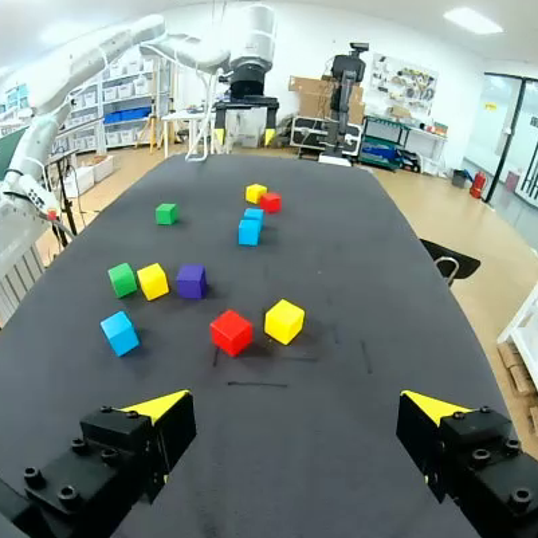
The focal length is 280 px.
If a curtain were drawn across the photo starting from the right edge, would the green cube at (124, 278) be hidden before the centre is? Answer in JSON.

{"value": "no"}

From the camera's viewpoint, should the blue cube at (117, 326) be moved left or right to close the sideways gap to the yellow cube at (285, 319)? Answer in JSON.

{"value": "right"}

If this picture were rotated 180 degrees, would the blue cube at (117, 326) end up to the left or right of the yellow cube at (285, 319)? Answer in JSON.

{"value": "right"}

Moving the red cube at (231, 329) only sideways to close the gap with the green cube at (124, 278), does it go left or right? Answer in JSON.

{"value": "left"}

